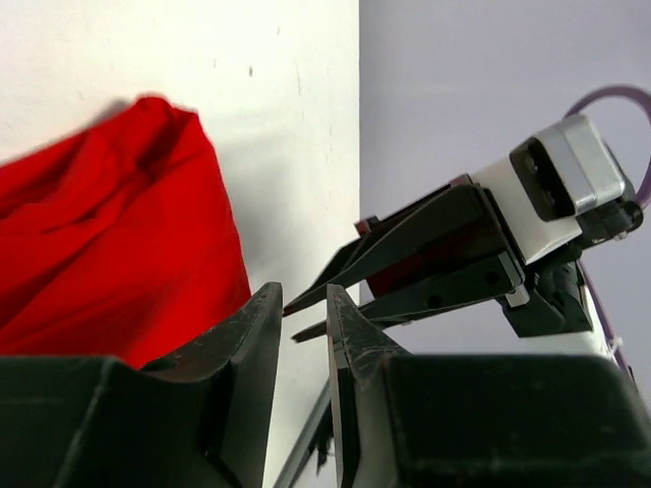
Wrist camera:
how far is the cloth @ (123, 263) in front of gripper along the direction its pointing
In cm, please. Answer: 2.3 centimetres
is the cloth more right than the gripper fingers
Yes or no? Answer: No
